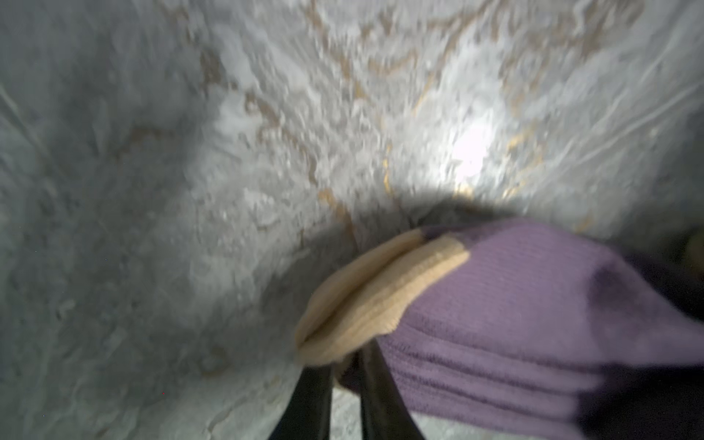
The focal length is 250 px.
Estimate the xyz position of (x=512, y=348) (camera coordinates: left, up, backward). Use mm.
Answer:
(-62, -49, -92)

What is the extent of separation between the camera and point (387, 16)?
0.068 m

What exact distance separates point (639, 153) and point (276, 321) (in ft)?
0.440

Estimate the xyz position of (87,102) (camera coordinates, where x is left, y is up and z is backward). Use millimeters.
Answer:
(72, 27, -68)

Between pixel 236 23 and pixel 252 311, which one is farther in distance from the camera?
pixel 252 311

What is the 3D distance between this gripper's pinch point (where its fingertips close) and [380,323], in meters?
0.028

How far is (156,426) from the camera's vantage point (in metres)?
0.097

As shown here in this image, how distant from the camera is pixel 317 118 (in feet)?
0.241

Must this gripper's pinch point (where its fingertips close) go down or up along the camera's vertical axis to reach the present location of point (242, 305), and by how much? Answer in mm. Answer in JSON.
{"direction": "up", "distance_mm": 19}

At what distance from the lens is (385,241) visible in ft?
0.274

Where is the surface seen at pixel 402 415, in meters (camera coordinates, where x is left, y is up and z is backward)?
(-0.014, -0.048, -0.062)

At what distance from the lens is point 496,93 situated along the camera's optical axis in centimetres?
7.5

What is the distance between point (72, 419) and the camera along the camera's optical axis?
0.094 m

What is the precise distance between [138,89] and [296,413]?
9.1 cm

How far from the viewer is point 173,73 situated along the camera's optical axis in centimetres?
6.8

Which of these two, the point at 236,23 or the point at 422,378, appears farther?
the point at 422,378

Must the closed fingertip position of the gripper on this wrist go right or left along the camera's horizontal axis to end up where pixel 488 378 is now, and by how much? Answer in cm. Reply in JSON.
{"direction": "right", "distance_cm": 5.6}

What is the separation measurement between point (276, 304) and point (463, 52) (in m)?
0.095

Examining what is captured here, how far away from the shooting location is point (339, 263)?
84 mm

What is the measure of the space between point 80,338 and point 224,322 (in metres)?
0.049

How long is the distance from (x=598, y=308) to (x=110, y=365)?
0.577 ft

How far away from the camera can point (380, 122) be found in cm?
7.5

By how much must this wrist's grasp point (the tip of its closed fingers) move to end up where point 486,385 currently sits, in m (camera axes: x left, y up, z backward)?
(-0.055, -0.014, -0.002)

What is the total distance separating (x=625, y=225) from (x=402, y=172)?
0.273 feet
